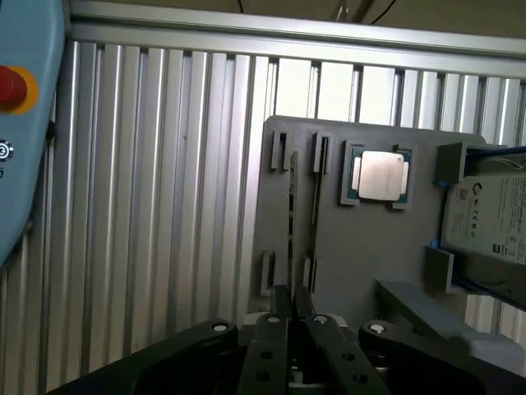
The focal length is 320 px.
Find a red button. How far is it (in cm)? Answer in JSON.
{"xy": [13, 88], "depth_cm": 24.3}
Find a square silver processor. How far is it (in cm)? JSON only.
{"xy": [380, 183], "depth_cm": 28.5}
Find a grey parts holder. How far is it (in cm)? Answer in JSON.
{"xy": [322, 243], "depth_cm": 30.1}
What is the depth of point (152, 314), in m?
0.307
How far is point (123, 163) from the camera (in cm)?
30.1
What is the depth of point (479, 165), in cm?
25.5
